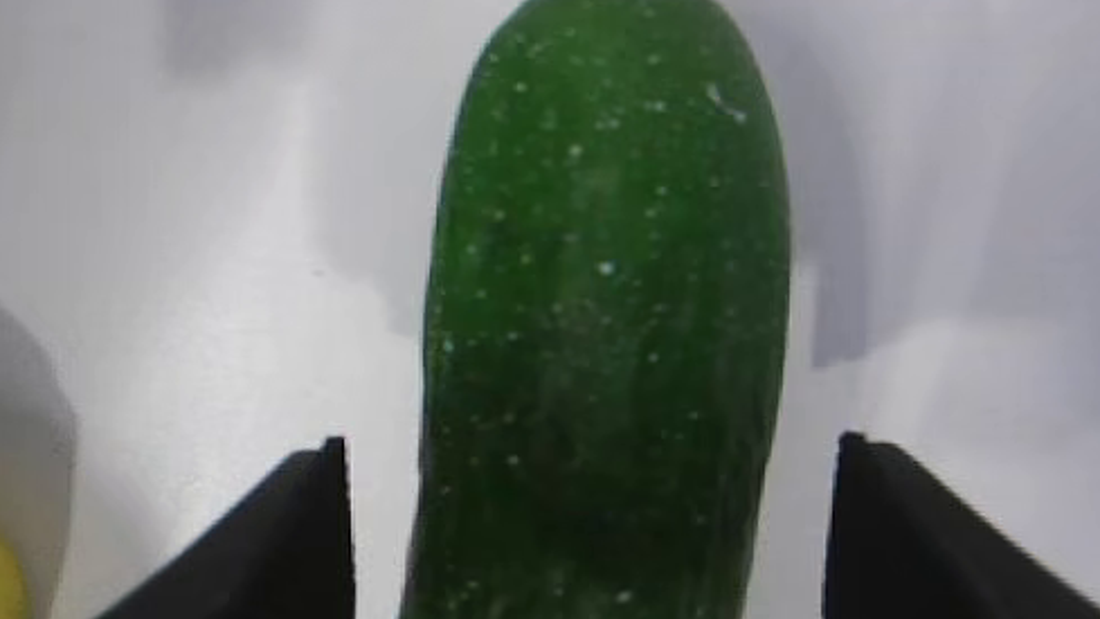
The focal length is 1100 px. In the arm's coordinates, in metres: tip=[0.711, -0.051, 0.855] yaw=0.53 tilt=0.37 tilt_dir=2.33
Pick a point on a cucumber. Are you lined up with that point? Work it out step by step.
Cucumber: pixel (601, 444)
Where the gripper would land: (583, 522)
Gap right in the image ≈ 0.002 m
Gap up in the image ≈ 0.009 m
Image right, in the arm's axes = (cos(yaw), sin(yaw)) = (cos(0.53), sin(0.53)) = (0.863, 0.506)
Image up, in the arm's axes = (-sin(yaw), cos(yaw)) = (-0.506, 0.863)
Move = gap right · image right + gap up · image up = 0.002 · (0.863, 0.506) + 0.009 · (-0.506, 0.863) = (-0.003, 0.009) m
Target = tip + move = (0.711, -0.051) + (-0.003, 0.009) = (0.708, -0.042) m
Distance to move = √((-0.003)² + 0.009²) = 0.009 m
Lined up (within 0.02 m)? 0.009 < 0.02, so yes
